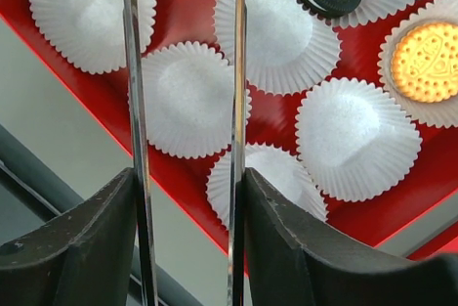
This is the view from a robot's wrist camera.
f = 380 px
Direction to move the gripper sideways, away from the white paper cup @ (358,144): left.
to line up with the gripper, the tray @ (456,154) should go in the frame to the left.
